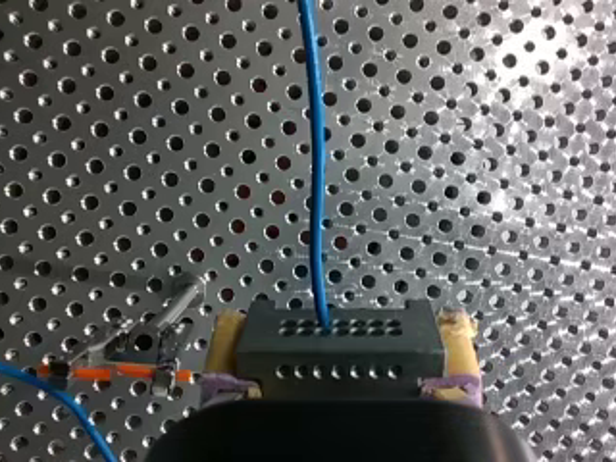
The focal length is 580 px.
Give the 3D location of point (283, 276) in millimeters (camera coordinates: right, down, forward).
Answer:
(-14, 26, 333)

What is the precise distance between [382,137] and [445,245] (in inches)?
2.85

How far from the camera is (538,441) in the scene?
345 mm

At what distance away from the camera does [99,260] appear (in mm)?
329

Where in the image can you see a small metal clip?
(131,355)

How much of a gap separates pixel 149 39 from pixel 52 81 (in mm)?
55

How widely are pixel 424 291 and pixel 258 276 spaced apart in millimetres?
97

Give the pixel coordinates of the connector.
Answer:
[333,337]

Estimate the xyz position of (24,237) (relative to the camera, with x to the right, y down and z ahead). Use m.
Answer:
(-0.153, 0.004, 0.322)

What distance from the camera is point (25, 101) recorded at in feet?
1.04

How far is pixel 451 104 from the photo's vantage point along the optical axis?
13.29 inches

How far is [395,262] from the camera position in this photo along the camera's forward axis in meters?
0.33

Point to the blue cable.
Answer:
(318, 145)

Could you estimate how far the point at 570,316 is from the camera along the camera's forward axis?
335 mm

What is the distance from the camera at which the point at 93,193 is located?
1.061 feet

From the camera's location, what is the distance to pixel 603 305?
34.0cm

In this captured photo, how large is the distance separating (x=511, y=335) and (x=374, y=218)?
106 millimetres
